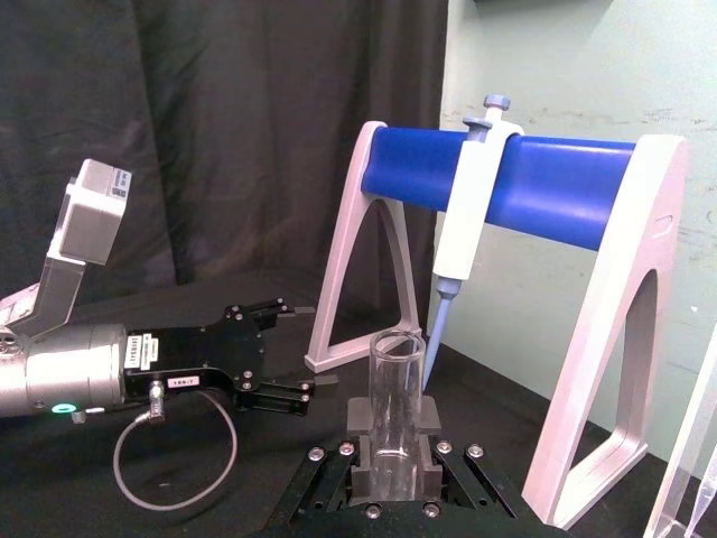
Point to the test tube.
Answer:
(394, 397)

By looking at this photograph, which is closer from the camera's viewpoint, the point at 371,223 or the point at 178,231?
the point at 178,231

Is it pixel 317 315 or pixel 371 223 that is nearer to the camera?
pixel 317 315

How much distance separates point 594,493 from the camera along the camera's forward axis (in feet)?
1.123

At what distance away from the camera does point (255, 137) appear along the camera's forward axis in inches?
28.80

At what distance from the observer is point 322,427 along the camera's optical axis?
42.9 centimetres

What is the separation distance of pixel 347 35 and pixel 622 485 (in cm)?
73.2

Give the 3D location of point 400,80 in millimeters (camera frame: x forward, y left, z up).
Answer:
(797, -77, 344)

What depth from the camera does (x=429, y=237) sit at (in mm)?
898

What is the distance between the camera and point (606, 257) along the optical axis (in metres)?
0.265

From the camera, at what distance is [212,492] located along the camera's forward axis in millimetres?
350

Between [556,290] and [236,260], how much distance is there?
56.7 cm

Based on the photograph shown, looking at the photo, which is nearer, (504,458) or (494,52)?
(504,458)

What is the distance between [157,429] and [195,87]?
497 mm

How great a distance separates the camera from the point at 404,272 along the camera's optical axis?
55.6 centimetres

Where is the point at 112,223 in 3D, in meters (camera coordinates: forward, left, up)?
(0.225, 0.126, 0.024)

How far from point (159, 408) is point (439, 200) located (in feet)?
0.890

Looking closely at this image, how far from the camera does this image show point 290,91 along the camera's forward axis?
0.733 m
